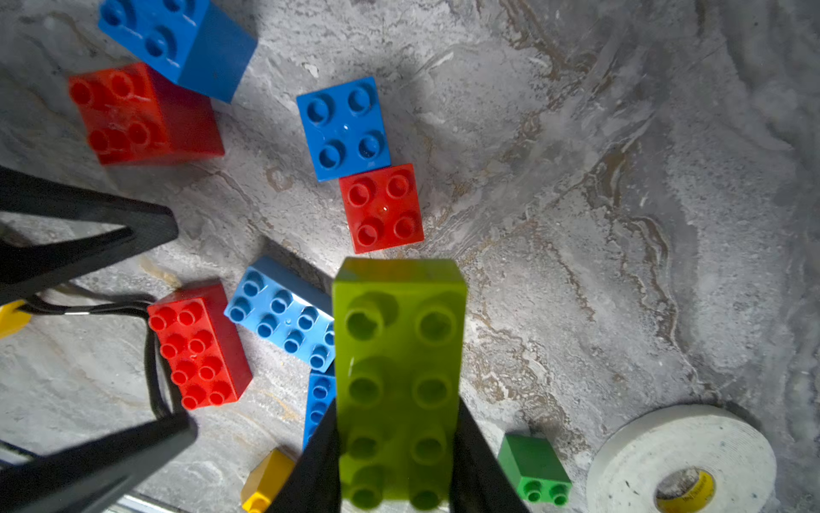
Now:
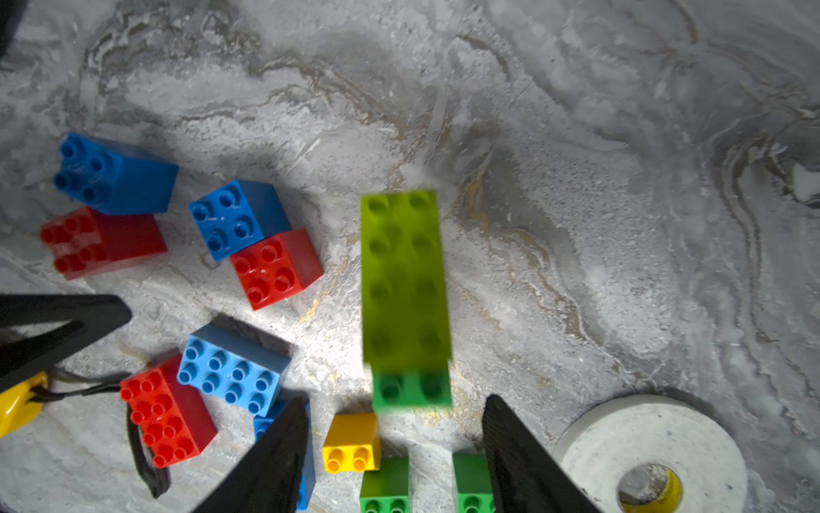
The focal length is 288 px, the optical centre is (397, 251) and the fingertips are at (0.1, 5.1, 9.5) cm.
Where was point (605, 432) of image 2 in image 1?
[665, 435]
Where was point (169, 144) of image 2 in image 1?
[248, 8]
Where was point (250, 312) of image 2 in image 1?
[320, 252]
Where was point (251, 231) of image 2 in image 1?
[379, 152]
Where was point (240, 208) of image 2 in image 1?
[370, 118]
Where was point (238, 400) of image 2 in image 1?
[298, 351]
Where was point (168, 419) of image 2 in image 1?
[204, 358]
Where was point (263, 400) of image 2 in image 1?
[326, 354]
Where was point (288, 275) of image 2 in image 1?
[414, 218]
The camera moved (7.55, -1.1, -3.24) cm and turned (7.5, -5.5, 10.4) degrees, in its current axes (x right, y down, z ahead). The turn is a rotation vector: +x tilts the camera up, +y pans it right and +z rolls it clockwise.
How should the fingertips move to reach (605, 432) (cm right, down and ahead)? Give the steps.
Match in image 1: (665, 435)
Lens distortion: small
Without the rotation = (665, 435) rotated by (-7.5, 5.5, -10.4) degrees = (793, 451)
Shift in x = 793 - 605 = 188 px
Pixels from centre = 793 - 397 = 396 px
Depth = (focal length * move right - pixels from centre * move ahead) / shift = (288 * 7.55 - 396 * (-3.24)) / 188 = (2174.4 - (-1283.04)) / 188 = 3457.44 / 188 = 18.4 cm
Right of the camera: about 13.4 cm
Down from the camera: about 10.8 cm
Offset = (right, down, depth) - fingertips = (13.4, 10.8, 18.4) - (0.1, 5.1, 9.5) = (13.3, 5.7, 8.9) cm
If I closed now, would that point be between the fingertips? no
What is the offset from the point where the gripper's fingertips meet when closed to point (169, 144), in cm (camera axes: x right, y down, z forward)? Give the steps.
Match in image 1: (248, 8)
Lens distortion: small
Without the rotation = (248, 8) rotated by (-7.5, 5.5, -10.4) degrees = (260, 99)
Shift in x = 260 - 169 = 91 px
Pixels from centre = 260 - 397 = -137 px
Depth = (focal length * move right - pixels from centre * move ahead) / shift = (288 * 7.55 - (-137) * (-3.24)) / 91 = (2174.4 - 443.88) / 91 = 1730.52 / 91 = 19.0 cm
Right of the camera: about -15.1 cm
Down from the camera: about -6.6 cm
Offset = (right, down, depth) - fingertips = (-15.1, -6.6, 19.0) - (0.1, 5.1, 9.5) = (-15.2, -11.7, 9.5) cm
If I closed now, would that point be between the fingertips? no
